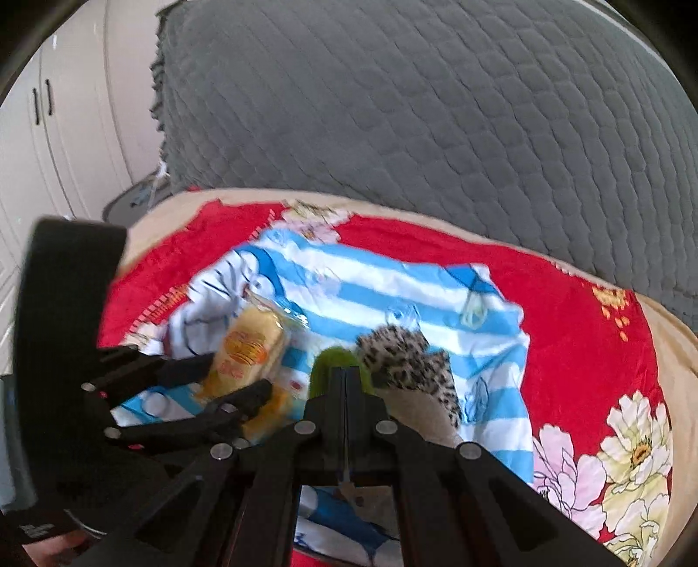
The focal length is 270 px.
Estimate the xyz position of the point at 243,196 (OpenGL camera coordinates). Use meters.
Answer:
(-0.211, 0.220, -0.482)

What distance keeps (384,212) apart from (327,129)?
187mm

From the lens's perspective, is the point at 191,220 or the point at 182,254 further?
the point at 191,220

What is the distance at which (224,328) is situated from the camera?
267mm

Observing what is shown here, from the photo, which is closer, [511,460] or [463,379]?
[511,460]

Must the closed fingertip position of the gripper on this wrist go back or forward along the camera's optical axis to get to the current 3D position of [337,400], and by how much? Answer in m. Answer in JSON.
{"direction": "back", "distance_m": 0.032}

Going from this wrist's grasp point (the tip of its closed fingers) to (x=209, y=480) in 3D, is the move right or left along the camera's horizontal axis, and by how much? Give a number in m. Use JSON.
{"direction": "left", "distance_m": 0.038}

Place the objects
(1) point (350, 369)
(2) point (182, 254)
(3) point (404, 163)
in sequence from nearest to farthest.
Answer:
(1) point (350, 369) < (2) point (182, 254) < (3) point (404, 163)

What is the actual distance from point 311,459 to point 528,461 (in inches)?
5.83

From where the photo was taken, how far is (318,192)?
485 mm

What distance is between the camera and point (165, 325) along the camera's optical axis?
8.31 inches

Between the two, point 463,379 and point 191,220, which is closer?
point 463,379

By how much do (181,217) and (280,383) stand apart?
42.3cm

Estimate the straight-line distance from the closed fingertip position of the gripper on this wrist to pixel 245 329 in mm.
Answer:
85

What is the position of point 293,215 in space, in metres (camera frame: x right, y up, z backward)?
(-0.083, 0.139, -0.393)

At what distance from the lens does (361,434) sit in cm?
8.0

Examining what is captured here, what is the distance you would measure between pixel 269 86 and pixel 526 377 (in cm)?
60.3

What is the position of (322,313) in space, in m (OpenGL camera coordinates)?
(-0.026, -0.009, -0.277)

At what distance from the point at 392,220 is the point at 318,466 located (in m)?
0.368

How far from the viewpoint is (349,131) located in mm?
395

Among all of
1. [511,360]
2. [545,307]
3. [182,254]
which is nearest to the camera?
[511,360]

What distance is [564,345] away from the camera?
0.728 feet

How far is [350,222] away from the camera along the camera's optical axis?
1.288 feet

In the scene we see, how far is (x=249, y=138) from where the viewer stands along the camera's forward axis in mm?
448

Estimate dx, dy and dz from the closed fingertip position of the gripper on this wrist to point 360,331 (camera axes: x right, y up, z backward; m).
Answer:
(0.011, 0.011, -0.131)

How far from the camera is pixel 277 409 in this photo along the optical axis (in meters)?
0.189

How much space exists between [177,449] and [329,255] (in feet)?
0.740
